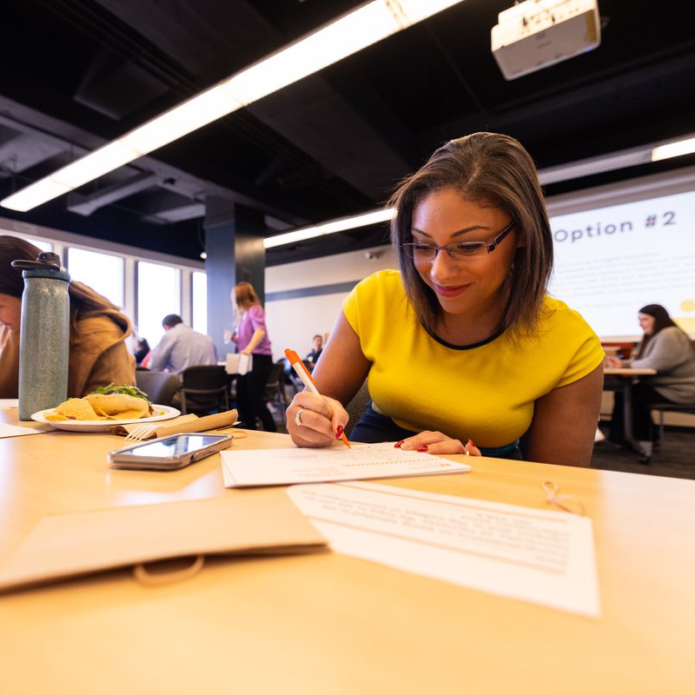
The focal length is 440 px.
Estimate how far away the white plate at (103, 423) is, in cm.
87.6
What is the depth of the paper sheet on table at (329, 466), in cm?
60.9
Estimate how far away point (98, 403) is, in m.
0.99
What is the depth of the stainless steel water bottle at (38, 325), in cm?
100.5
